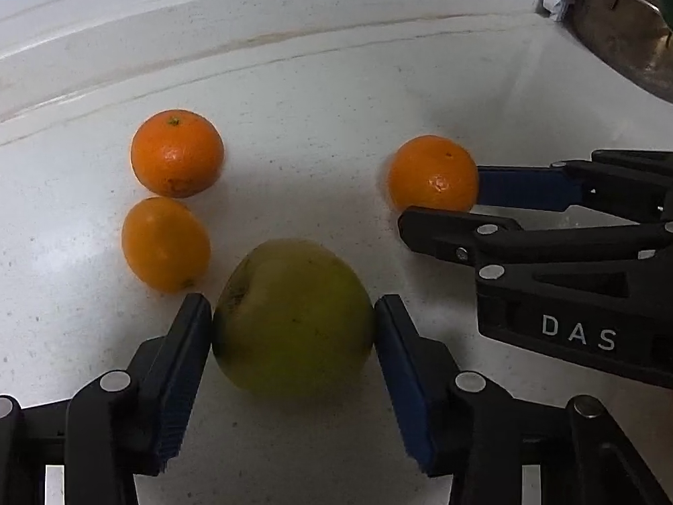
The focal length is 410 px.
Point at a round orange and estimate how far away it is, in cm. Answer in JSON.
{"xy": [432, 171], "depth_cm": 15.8}
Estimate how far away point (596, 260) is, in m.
0.090
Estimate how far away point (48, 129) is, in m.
0.216
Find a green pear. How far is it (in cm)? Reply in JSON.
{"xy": [294, 317], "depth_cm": 10.1}
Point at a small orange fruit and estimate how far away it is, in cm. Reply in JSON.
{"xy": [164, 241], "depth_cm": 13.6}
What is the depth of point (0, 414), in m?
0.061
